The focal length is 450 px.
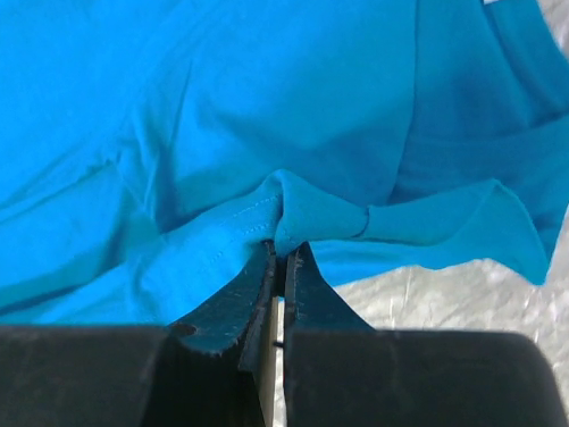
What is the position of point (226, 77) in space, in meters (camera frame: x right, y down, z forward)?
(-0.033, -0.077, 0.249)

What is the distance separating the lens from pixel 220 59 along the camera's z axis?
0.246 m

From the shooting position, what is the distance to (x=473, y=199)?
0.194 metres

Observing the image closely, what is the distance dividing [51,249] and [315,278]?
0.812ft

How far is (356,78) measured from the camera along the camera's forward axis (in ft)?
0.791

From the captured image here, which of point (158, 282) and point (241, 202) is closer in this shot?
point (241, 202)

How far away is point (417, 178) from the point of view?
0.260 meters

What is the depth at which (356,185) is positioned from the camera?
0.265 m

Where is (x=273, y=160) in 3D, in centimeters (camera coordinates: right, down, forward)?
(-0.7, -3.1, 26.3)

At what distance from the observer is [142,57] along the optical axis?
9.79 inches

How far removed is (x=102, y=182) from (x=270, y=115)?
0.112 meters

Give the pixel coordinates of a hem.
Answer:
(283, 219)

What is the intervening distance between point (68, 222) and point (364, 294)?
0.193 meters

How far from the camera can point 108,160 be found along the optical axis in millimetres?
270

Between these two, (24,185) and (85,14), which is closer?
(85,14)

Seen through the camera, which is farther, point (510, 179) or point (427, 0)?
point (510, 179)

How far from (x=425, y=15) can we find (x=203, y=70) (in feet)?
0.407

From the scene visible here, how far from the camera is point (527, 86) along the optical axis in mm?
233
